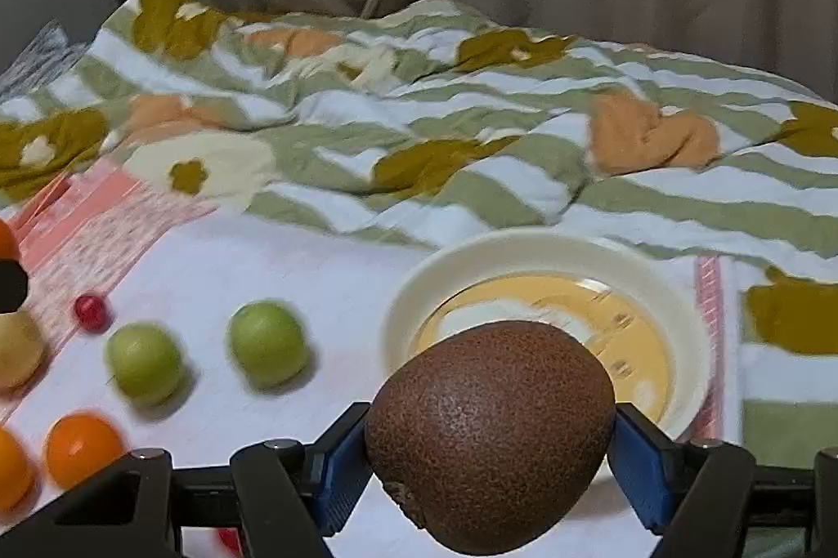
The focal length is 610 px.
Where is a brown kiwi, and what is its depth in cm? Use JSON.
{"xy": [490, 434], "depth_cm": 11.4}
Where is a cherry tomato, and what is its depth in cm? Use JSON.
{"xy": [90, 311], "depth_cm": 39.5}
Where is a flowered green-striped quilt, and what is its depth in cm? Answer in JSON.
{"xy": [481, 136], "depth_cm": 94.7}
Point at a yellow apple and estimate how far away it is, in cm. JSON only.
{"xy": [4, 350], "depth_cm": 33.4}
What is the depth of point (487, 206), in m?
0.751
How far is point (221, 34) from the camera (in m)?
1.098
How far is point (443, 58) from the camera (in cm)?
116.4
